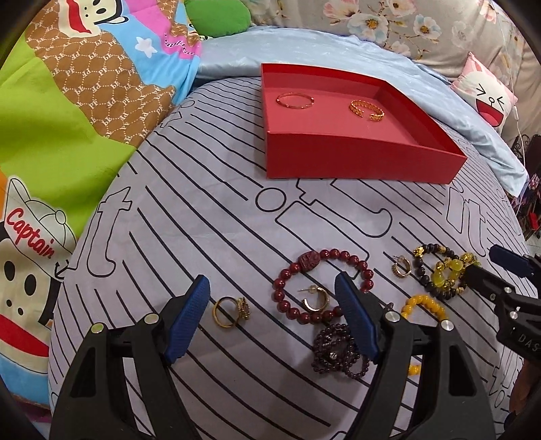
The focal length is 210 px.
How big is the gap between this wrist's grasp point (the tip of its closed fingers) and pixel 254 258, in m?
0.019

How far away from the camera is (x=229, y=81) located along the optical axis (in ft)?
1.109

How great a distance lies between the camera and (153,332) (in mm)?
63

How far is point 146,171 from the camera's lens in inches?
7.40

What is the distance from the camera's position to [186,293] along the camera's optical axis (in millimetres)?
91

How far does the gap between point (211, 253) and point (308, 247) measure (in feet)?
0.232

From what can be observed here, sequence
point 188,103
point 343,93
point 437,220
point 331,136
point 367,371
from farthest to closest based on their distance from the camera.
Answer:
point 343,93 > point 188,103 > point 437,220 > point 331,136 > point 367,371

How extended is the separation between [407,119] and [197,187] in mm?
329

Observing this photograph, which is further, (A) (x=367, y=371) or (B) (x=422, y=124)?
(B) (x=422, y=124)

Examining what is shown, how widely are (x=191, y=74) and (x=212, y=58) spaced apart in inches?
2.96

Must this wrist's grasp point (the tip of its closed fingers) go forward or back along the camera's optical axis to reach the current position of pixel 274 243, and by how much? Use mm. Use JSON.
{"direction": "forward", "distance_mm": 20}

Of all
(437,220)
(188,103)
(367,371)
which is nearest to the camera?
(367,371)

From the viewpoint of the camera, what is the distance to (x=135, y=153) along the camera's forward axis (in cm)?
20.9

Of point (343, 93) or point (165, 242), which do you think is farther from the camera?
point (343, 93)

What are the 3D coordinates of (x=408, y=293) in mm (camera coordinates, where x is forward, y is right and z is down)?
(129, 108, 57)

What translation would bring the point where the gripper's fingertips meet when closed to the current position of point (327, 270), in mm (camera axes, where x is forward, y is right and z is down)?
(10, 40, 1)

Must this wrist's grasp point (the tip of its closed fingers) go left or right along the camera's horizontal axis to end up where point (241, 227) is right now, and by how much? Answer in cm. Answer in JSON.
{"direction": "left", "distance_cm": 2.2}

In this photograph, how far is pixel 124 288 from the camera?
12.3 cm

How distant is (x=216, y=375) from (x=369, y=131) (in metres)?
0.314

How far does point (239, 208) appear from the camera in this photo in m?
0.167

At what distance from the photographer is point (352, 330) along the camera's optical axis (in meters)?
0.082

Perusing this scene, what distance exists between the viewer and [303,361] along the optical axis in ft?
0.347

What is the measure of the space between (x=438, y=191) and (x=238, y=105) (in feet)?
0.974

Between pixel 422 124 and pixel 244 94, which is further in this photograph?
pixel 244 94

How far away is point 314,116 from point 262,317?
252 millimetres

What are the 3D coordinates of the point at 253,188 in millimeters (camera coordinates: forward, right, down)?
(179, -15, -27)

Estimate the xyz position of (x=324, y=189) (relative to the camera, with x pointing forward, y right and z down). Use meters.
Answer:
(0.181, 0.048, -0.028)
